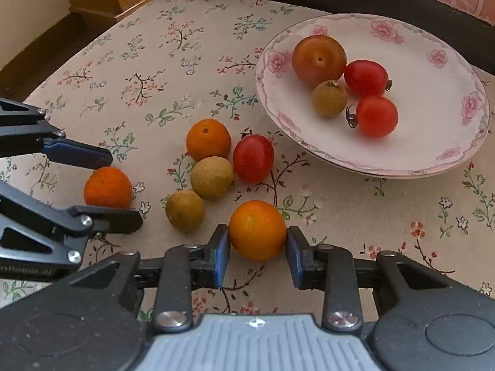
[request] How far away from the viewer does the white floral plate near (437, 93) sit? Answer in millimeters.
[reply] Close to 202 millimeters.
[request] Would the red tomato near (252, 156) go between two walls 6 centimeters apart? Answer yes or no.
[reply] Yes.
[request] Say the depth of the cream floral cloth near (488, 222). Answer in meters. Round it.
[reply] That's 0.15 meters.
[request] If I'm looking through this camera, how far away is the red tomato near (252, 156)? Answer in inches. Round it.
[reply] Roughly 7 inches from the viewpoint.
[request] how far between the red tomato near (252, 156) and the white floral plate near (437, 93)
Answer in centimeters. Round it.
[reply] Looks like 16 centimeters.
